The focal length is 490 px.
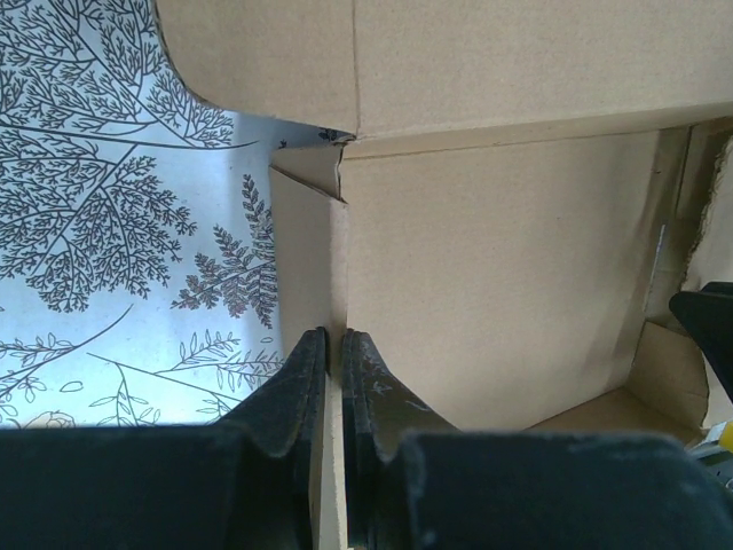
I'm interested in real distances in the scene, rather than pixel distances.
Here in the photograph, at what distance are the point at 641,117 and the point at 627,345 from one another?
188 mm

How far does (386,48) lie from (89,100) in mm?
90

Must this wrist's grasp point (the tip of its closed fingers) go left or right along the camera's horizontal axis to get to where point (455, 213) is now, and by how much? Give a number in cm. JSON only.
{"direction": "right", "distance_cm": 4.7}

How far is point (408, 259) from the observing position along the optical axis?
214 millimetres

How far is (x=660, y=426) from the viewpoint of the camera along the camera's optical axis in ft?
1.06

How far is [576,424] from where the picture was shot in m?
0.32

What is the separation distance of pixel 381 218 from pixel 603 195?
0.464 ft

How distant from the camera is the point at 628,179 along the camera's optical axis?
276 mm

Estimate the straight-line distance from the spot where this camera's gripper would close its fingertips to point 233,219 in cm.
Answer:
6.3

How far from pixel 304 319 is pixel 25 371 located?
0.09 metres

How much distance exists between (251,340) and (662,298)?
0.879 ft

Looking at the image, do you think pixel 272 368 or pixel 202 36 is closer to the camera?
pixel 202 36

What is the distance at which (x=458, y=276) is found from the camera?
23.4 cm

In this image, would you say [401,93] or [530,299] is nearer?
[401,93]

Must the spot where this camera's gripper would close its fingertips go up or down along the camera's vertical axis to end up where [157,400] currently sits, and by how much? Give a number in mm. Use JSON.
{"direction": "down", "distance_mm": 27}

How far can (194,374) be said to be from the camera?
0.614ft

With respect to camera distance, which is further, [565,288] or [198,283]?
[565,288]

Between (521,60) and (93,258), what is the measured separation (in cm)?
14.4

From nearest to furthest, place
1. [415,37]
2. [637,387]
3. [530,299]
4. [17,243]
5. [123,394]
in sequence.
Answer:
1. [415,37]
2. [17,243]
3. [123,394]
4. [530,299]
5. [637,387]

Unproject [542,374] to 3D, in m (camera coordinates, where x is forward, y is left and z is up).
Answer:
(0.297, -0.105, -0.059)

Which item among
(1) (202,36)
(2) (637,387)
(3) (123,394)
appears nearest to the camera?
(1) (202,36)

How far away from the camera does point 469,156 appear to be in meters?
0.21

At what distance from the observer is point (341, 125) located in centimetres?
11.8

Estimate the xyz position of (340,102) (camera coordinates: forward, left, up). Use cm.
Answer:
(11.6, 0.6, 4.0)

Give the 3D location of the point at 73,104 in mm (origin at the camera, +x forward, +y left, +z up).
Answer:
(141, 86, 50)

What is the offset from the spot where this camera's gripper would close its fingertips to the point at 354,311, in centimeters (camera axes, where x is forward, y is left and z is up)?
(5.9, -0.3, 0.5)

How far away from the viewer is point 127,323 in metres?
0.17
